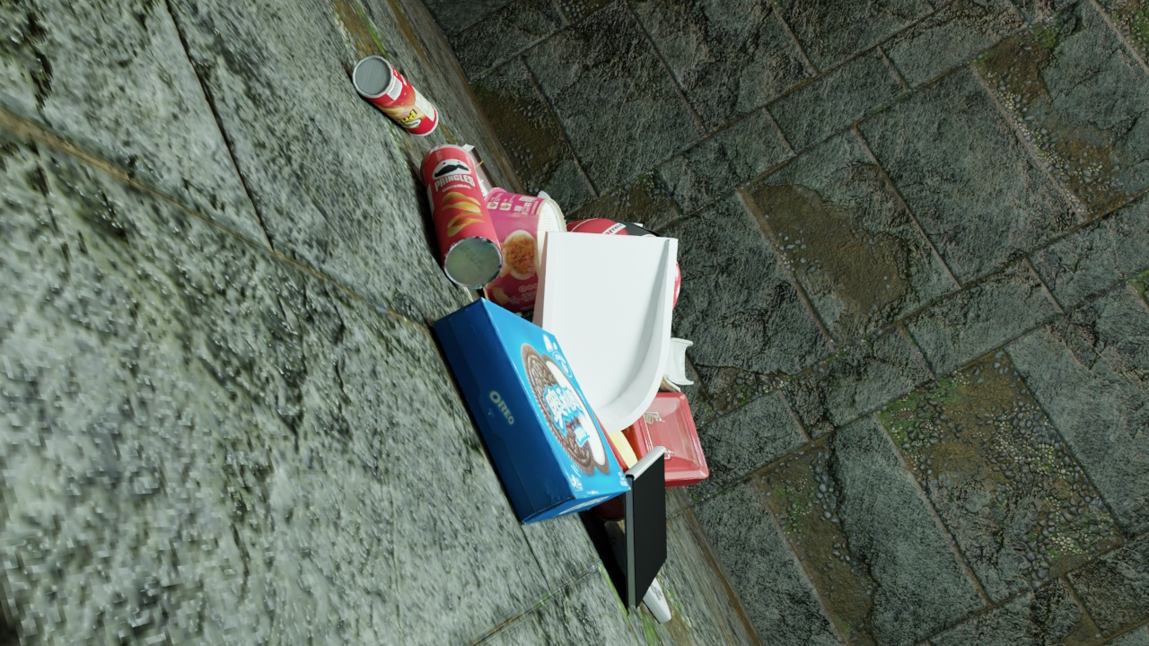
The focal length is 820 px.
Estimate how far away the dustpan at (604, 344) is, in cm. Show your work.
Endpoints: (610, 235), (611, 433)
Real size ≈ 25.7 cm
Apparent size = √((611 − 610)² + (433 − 235)²) = 198 px
Distance = focal length × real size / apparent size = 820 × 25.7 / 198 = 106.4 cm
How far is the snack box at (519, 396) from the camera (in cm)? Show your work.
Endpoints: (482, 298), (578, 512)
Real size ≈ 22.9 cm
Apparent size = √((578 − 482)² + (512 − 298)²) = 235 px
Distance = focal length × real size / apparent size = 820 × 22.9 / 235 = 79.9 cm
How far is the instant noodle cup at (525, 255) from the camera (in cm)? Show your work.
Endpoints: (521, 194), (520, 313)
Real size ≈ 15.9 cm
Apparent size = √((521 − 520)² + (313 − 194)²) = 119 px
Distance = focal length × real size / apparent size = 820 × 15.9 / 119 = 109.6 cm
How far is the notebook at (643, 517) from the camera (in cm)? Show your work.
Endpoints: (641, 457), (641, 601)
Real size ≈ 17.5 cm
Apparent size = 601 − 457 = 144 px
Distance = focal length × real size / apparent size = 820 × 17.5 / 144 = 99.7 cm
